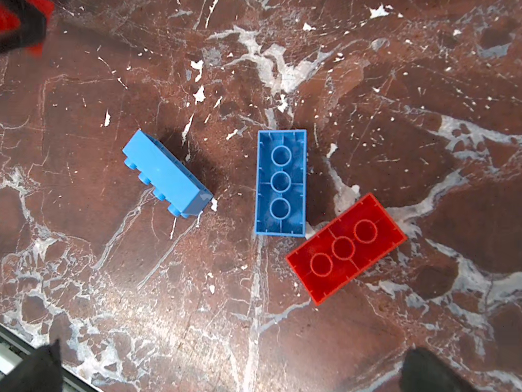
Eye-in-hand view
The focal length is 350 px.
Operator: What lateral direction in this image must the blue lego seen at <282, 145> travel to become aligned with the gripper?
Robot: Left
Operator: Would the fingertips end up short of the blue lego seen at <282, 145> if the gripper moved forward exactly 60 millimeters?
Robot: Yes
